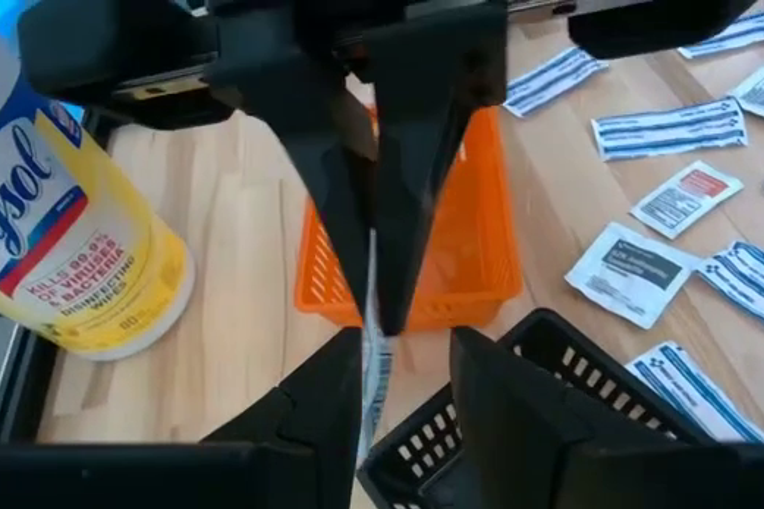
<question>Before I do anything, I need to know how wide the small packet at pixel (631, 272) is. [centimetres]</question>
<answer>5.2 centimetres</answer>
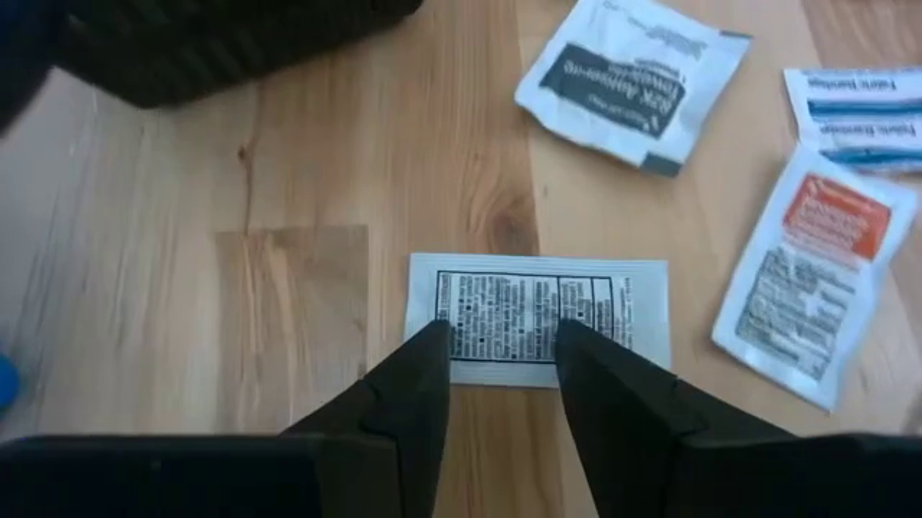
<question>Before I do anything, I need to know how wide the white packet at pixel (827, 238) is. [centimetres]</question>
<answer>3.3 centimetres</answer>
